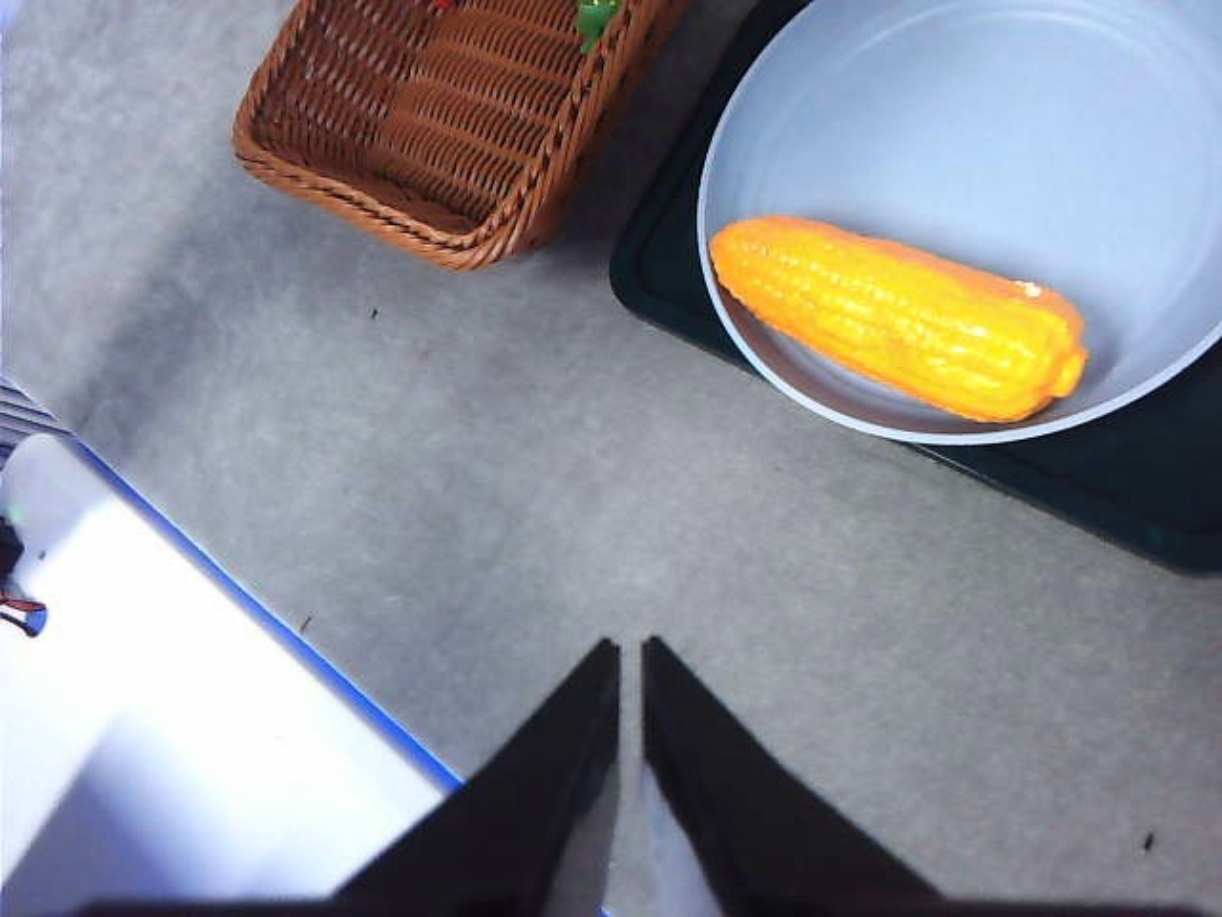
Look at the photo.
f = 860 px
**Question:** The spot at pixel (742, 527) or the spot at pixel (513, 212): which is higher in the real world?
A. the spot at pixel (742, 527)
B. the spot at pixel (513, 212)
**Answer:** B.

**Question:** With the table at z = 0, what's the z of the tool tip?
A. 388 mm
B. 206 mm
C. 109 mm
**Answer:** B.

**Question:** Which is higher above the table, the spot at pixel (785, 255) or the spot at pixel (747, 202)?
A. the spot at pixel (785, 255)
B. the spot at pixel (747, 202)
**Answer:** A.

